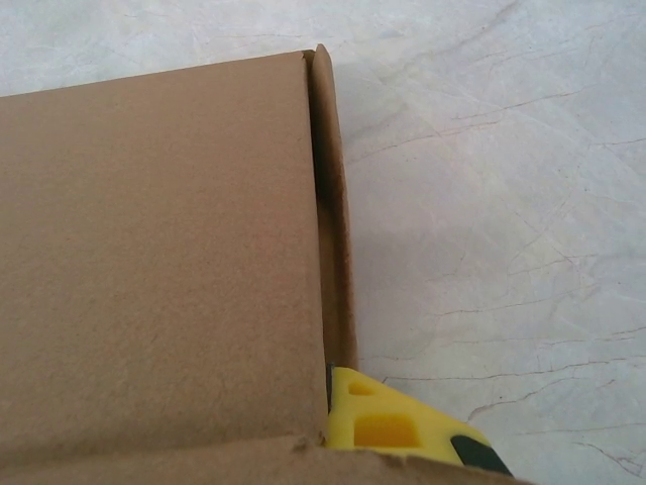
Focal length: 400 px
depth at the spot at (x=497, y=361) (millimeters):
158
camera range to the spot at (x=72, y=320) (millimeters):
96
less depth (the spot at (x=565, y=137) vs the spot at (x=304, y=117)):
spot at (x=304, y=117)
the spot at (x=342, y=107) depth from viewpoint (millimeters):
215
dist the spot at (x=342, y=107) to the spot at (x=497, y=361) (millimeters):
146
the spot at (x=443, y=360) depth from viewpoint (millimeters):
161
the spot at (x=505, y=102) z distance from camera (millimeters):
203
distance from the spot at (x=72, y=320) to the spot at (x=565, y=137) (millimeters):
216
